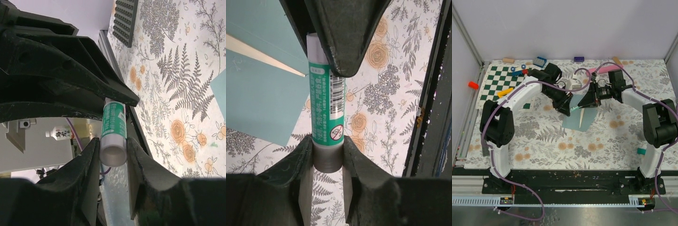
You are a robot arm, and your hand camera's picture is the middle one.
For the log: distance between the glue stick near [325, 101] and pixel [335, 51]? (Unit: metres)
0.027 metres
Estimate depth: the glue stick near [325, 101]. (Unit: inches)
4.1 inches
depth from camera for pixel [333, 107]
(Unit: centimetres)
10.6 centimetres
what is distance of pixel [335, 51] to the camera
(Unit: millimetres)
86 millimetres
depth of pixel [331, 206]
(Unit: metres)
0.307 metres
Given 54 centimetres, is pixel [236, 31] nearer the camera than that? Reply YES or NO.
YES
